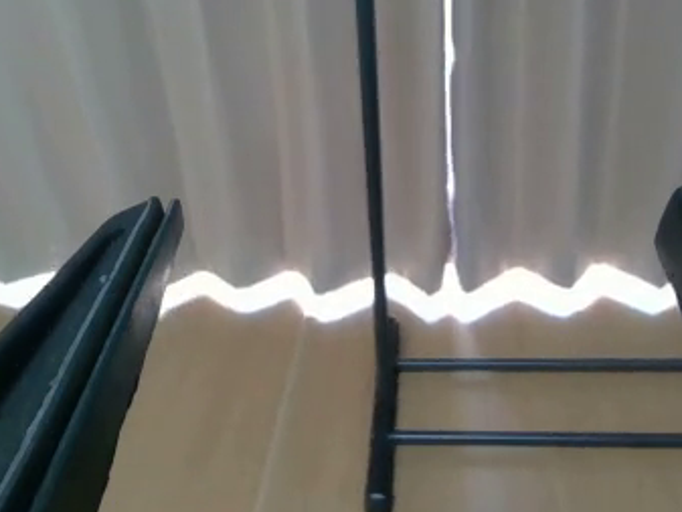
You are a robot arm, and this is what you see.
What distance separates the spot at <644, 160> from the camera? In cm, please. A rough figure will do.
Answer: Approx. 113 centimetres
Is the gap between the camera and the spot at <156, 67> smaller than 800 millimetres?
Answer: No
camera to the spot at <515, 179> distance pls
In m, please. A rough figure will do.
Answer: Approx. 1.20 metres
